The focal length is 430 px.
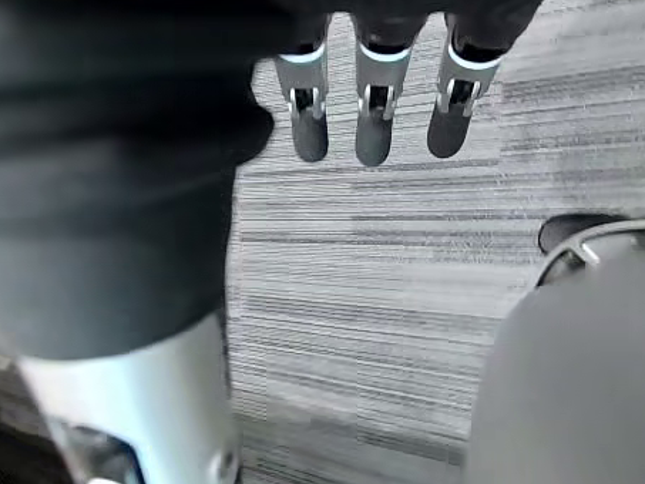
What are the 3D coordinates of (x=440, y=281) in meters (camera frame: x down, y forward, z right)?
(0.057, 0.617, 0.173)

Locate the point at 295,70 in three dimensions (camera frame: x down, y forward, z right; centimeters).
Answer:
(-5.6, 14.3, -0.9)

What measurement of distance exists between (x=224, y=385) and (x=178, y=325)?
1.8 centimetres

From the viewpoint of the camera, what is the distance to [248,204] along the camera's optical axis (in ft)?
2.61

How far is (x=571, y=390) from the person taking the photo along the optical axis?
5.91 inches

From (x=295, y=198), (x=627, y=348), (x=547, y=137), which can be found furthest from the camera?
(x=295, y=198)

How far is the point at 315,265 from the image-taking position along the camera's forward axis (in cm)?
72.8

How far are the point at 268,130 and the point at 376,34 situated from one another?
80 millimetres

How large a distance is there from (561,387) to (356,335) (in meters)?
0.54

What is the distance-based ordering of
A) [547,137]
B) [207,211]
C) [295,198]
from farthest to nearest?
[295,198], [547,137], [207,211]

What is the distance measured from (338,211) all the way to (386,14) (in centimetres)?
63.5

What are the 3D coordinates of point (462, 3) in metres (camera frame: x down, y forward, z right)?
(-0.039, 0.071, 0.023)

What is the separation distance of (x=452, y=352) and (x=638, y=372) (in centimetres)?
48.8

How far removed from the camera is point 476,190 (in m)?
0.59

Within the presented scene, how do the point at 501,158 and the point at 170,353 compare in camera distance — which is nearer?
the point at 170,353

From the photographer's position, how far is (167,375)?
67 mm

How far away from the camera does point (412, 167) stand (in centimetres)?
63.8

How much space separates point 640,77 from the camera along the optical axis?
19.39 inches

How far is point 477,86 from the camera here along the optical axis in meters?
0.14

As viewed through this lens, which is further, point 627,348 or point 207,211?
point 627,348

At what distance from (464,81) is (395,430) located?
2.063ft

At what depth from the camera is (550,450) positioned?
13.6 cm

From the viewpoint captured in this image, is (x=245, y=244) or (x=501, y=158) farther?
(x=245, y=244)
